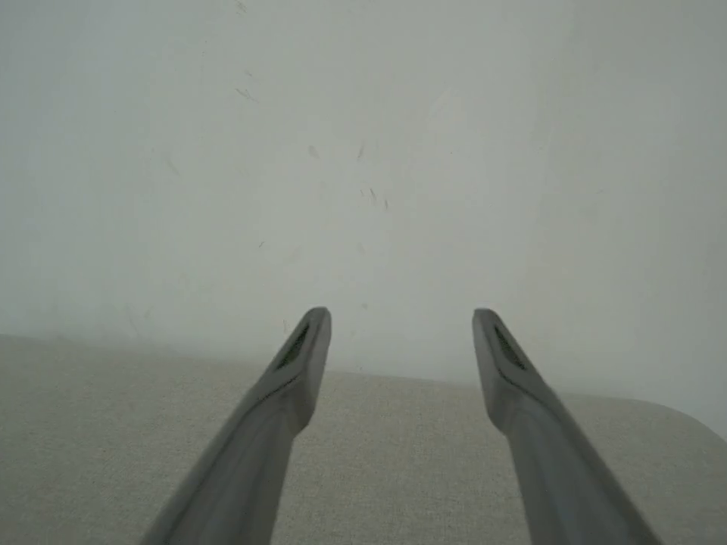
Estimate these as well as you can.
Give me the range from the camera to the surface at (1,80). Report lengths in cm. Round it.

I'd estimate 55 cm.

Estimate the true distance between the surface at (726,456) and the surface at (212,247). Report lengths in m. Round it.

About 0.68 m, straight-line.

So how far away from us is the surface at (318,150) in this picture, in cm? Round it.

Roughly 49 cm from the viewpoint.

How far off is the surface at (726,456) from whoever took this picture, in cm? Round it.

I'd estimate 34 cm.

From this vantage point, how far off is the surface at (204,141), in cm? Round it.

Somewhere near 52 cm.

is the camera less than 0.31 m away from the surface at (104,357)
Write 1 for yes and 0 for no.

0

